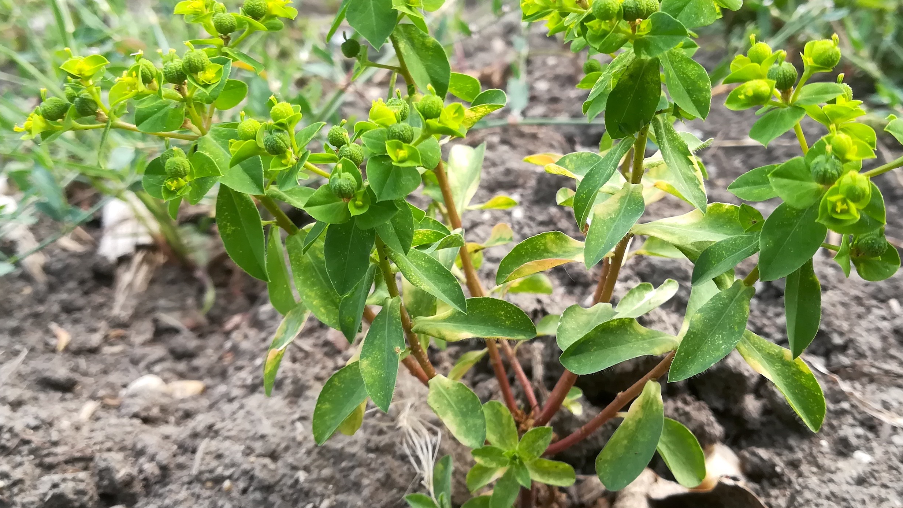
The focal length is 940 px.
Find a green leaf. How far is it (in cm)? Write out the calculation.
Pixel: (701, 227)
Edges: (634, 233), (762, 217)
Size in pixels = √((762 − 634)² + (233 − 217)²) = 129 px
True size ≈ 2.3 cm
Distance from the camera = focal length × true size ÷ size in pixels = 940 × 2.3 ÷ 129 = 16.8 cm
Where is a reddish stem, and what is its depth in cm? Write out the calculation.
Pixel: (612, 407)
Edges: (546, 455), (675, 355)
Size in pixels = √((675 − 546)² + (455 − 355)²) = 163 px
True size ≈ 3.2 cm
Distance from the camera = focal length × true size ÷ size in pixels = 940 × 3.2 ÷ 163 = 18.5 cm
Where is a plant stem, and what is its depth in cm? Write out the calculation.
Pixel: (601, 288)
Edges: (542, 424), (647, 126)
Size in pixels = √((647 − 542)² + (424 − 126)²) = 316 px
True size ≈ 6.1 cm
Distance from the camera = focal length × true size ÷ size in pixels = 940 × 6.1 ÷ 316 = 18.1 cm
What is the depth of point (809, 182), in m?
0.14
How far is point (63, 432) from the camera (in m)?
0.23
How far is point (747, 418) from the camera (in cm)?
21.9
